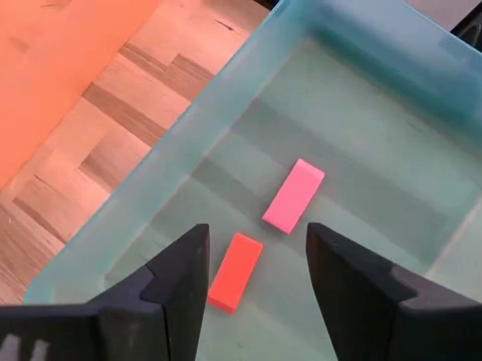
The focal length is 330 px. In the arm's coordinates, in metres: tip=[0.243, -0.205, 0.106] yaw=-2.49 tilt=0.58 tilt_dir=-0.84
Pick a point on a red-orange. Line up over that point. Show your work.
Red-orange: pixel (235, 271)
Going straight down, the gripper lands at: (256, 244)
Gap right in the picture ≈ -0.014 m
Gap up in the picture ≈ -0.017 m
Picture right, in the arm's axes = (cos(yaw), sin(yaw)) = (cos(-2.49), sin(-2.49)) = (-0.795, -0.606)
Picture up, in the arm's axes = (-sin(yaw), cos(yaw)) = (0.606, -0.795)
Move = gap right × picture right + gap up × picture up = -0.014 × (-0.795, -0.606) + (-0.017) × (0.606, -0.795) = (0.001, 0.022) m
New position = tip + move = (0.243, -0.205) + (0.001, 0.022) = (0.244, -0.183) m
Distance to move = √(0.001² + 0.022²) = 0.022 m
Lined up before the move (within 0.02 m)? 0.022 ≥ 0.02, so no
